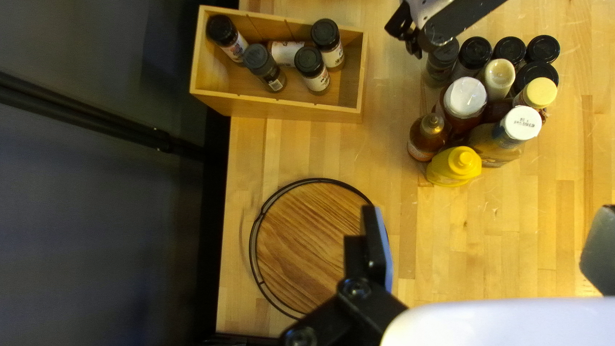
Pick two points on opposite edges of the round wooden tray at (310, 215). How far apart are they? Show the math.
Physical span ≈ 24.1 cm
Opposite edges: (275, 307), (326, 178)
Apparent span = √((326 − 275)² + (307 − 178)²) = 139 px
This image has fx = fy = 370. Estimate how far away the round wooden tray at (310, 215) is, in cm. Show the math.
Depth = focal length × physical span / apparent span = 370 × 24.1 / 139 = 64.2 cm
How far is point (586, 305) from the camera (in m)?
0.08
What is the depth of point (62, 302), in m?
0.55
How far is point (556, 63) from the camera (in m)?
0.64
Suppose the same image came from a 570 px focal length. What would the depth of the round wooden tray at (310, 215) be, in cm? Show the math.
Depth = focal length × physical span / apparent span = 570 × 24.1 / 139 = 98.8 cm
